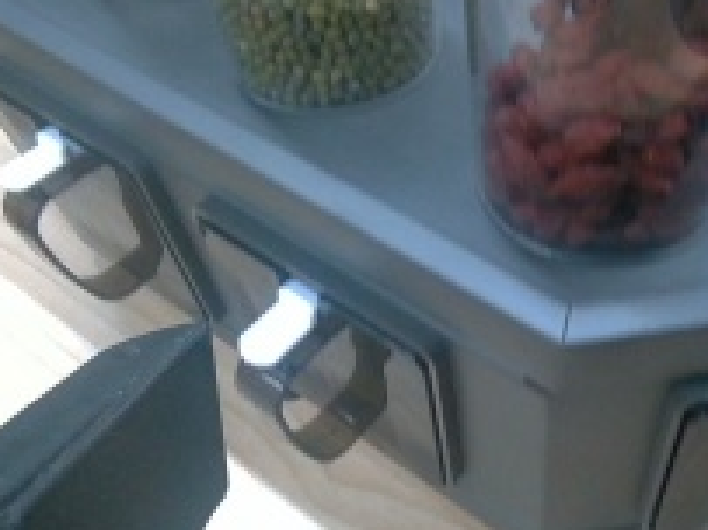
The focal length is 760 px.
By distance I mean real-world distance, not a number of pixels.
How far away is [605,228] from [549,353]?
0.036 meters

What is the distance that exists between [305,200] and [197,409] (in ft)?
0.273

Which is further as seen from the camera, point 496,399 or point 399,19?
point 399,19

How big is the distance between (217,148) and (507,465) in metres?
0.104

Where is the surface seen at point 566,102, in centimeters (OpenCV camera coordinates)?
(3.9, -3.0, 13.7)

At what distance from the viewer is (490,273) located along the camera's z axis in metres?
0.145

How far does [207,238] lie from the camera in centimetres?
21.2

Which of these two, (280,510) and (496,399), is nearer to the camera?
(496,399)

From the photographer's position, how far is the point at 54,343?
0.331 metres

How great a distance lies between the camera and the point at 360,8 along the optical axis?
0.194 m

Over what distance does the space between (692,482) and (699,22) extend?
110mm

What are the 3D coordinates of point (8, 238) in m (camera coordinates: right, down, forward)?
(-0.152, -0.011, 0.377)

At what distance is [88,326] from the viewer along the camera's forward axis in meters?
0.335

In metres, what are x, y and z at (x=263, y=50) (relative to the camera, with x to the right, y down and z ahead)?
(-0.022, -0.055, 0.205)

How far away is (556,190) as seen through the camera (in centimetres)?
15.4

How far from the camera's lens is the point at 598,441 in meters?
0.163

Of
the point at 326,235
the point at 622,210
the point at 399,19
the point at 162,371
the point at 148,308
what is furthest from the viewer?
the point at 148,308

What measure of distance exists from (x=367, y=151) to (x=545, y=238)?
0.057 m

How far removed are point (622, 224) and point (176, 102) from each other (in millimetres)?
111

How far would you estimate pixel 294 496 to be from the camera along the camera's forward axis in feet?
0.873

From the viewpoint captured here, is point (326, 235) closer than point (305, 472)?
Yes

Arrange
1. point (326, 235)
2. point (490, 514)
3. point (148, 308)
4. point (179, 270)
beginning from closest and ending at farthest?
point (326, 235)
point (490, 514)
point (179, 270)
point (148, 308)

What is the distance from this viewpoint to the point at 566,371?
0.456 feet
